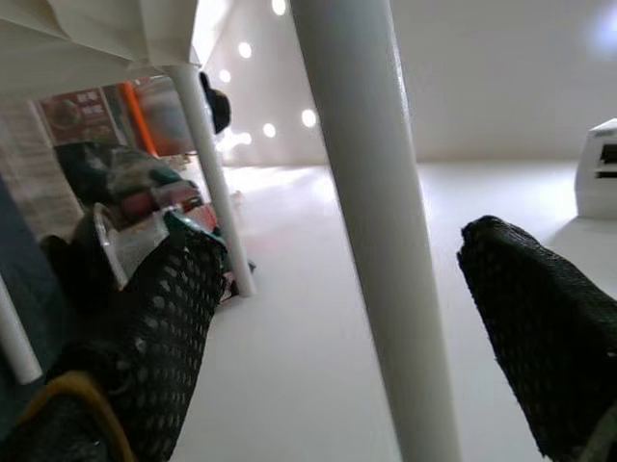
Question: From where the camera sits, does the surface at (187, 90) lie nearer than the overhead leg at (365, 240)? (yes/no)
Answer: no

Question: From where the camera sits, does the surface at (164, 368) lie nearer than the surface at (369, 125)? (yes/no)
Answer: yes

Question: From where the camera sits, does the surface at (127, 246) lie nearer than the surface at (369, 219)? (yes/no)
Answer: no

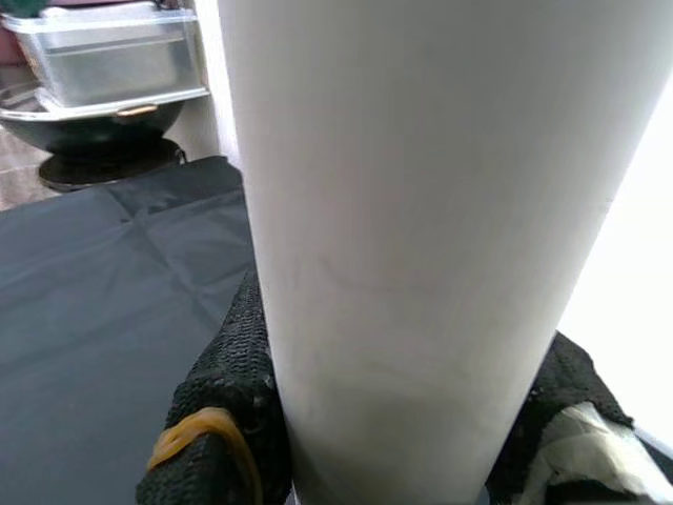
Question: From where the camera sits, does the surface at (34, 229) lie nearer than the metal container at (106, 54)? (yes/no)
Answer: yes

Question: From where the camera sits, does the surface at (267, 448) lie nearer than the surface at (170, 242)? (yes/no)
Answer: yes

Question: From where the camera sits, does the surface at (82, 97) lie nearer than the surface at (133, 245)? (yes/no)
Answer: no

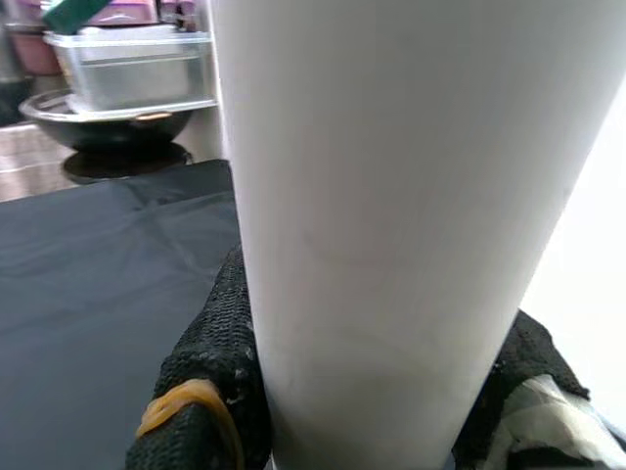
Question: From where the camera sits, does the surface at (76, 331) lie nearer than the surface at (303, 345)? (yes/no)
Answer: no

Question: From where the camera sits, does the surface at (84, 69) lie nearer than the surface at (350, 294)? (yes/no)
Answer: no

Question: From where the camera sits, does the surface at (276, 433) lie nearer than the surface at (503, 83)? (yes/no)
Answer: no

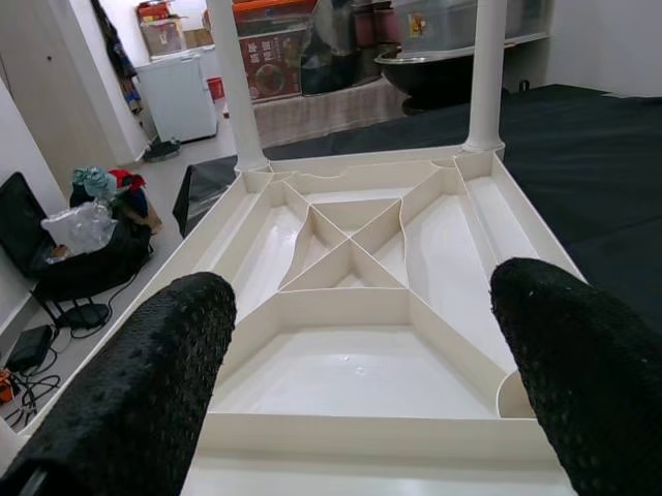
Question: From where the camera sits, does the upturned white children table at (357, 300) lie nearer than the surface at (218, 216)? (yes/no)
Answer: yes

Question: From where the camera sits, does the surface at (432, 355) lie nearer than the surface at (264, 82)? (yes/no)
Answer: yes

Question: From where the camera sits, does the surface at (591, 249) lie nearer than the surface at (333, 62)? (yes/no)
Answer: yes

